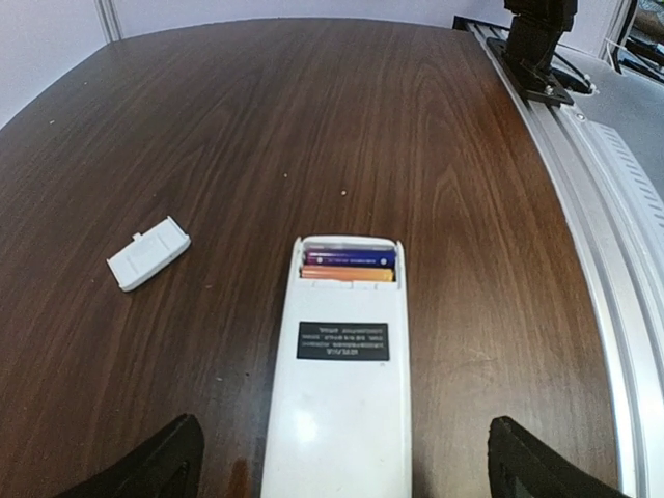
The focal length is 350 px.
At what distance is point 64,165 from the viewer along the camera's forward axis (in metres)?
0.249

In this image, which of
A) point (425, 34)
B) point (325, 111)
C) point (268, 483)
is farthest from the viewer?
point (425, 34)

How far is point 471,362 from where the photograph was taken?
149mm

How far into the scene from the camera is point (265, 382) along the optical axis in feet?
0.474

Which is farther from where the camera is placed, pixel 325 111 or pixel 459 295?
pixel 325 111

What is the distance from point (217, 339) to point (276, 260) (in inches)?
2.06

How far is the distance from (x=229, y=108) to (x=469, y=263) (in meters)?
0.244

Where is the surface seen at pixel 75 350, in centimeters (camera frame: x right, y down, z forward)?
(-14.4, 4.9, 14.8)

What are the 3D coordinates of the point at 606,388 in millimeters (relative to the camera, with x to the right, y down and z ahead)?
(137, 66, 136)

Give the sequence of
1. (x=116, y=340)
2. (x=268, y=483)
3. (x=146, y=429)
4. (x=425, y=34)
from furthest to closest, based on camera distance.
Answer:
(x=425, y=34)
(x=116, y=340)
(x=146, y=429)
(x=268, y=483)

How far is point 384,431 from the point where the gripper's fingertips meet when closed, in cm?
2.9

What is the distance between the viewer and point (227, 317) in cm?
16.3

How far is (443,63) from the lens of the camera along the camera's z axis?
0.356 m

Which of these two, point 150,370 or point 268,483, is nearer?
point 268,483

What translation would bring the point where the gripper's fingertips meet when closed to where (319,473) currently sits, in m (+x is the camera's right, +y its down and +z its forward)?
(-0.009, 0.022, 0.014)

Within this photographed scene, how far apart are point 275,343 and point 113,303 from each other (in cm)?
9.9

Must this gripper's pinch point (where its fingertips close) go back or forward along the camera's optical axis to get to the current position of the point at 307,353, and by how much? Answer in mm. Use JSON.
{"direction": "forward", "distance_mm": 42}

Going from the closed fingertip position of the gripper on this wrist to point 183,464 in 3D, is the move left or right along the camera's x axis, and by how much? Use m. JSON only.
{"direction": "left", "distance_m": 0.046}

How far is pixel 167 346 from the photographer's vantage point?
153 millimetres

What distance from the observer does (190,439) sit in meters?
0.087

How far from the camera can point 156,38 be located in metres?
0.475

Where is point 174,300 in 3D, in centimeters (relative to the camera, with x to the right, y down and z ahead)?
(-8.7, 2.1, 16.9)

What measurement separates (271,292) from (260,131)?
0.491ft

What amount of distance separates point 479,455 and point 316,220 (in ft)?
0.491

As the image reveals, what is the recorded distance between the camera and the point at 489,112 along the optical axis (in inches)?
11.32

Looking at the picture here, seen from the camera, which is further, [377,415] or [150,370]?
[150,370]
